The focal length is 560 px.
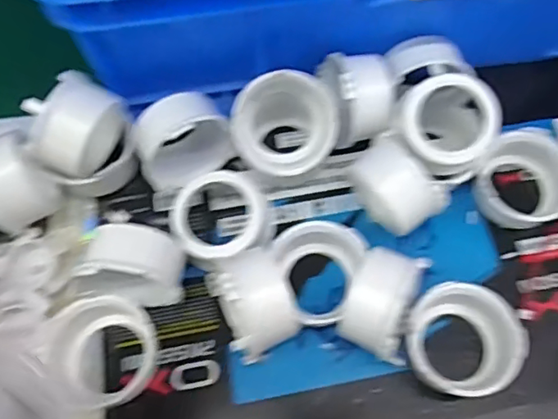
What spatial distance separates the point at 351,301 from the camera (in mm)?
264

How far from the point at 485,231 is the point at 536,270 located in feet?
0.112

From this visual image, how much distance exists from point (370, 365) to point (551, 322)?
102mm

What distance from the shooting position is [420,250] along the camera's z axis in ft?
1.047

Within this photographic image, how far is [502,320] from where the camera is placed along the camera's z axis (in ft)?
0.902

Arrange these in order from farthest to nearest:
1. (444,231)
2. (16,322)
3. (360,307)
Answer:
(444,231)
(16,322)
(360,307)

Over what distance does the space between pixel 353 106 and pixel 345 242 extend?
0.073 m

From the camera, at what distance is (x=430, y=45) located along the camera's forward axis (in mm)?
316

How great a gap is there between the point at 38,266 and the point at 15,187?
0.155 feet

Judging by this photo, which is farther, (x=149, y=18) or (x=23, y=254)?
(x=23, y=254)

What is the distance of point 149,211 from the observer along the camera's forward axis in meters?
0.332

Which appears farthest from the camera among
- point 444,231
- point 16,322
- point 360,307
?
point 444,231

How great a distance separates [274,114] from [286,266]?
0.295 feet

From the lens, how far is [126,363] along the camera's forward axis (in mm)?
301

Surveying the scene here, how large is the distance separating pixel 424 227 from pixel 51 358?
21.0 centimetres

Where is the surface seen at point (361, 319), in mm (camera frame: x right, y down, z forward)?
(39, 51, 261)

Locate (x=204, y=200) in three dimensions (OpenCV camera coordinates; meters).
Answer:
(-0.044, -0.005, 0.331)

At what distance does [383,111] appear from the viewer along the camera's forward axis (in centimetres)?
30.7

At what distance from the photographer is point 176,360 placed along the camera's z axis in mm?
300

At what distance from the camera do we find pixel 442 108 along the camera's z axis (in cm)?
33.2

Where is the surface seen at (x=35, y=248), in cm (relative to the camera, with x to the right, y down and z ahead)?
(-13.5, 2.2, 31.9)

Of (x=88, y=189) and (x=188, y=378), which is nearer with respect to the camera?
(x=188, y=378)

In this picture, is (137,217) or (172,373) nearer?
(172,373)
